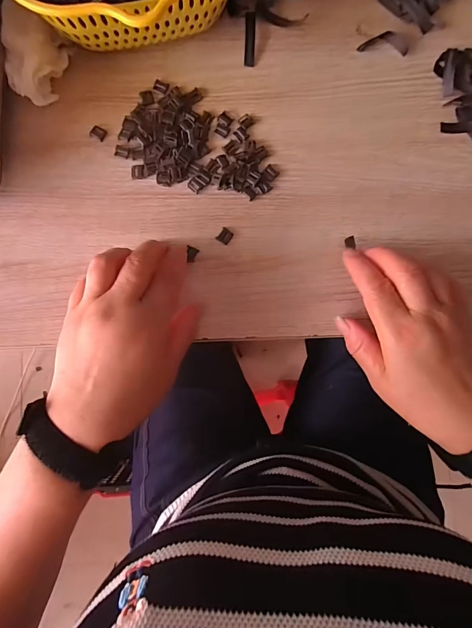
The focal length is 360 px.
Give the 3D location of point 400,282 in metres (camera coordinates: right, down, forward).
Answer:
(0.121, -0.024, 0.266)

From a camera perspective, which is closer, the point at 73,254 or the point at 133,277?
the point at 133,277

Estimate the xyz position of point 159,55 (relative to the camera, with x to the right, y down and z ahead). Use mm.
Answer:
(-69, -232, 325)

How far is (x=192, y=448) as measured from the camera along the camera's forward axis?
442 millimetres

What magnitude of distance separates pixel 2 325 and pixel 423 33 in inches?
17.97

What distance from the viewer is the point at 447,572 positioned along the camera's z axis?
0.704 feet

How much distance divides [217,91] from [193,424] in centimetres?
36.3

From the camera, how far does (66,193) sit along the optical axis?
1.026 feet

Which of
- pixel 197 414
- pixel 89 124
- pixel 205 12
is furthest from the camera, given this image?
pixel 197 414

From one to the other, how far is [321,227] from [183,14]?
0.650 ft

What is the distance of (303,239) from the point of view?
1.035 ft

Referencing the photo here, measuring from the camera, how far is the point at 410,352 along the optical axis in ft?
0.83

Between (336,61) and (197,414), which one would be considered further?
(197,414)

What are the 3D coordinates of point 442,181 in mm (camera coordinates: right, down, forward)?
(182, -117, 319)

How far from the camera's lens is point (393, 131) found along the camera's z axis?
1.060 ft

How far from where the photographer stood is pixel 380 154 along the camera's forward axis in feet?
1.06

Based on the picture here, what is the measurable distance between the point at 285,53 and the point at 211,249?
0.641ft

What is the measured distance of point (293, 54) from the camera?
0.33 metres

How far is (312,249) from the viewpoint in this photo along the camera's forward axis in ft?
1.03

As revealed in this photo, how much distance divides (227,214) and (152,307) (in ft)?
0.38

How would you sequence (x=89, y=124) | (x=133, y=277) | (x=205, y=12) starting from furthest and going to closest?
(x=89, y=124) > (x=205, y=12) > (x=133, y=277)

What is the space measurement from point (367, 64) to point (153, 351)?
317mm

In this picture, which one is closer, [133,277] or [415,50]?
[133,277]
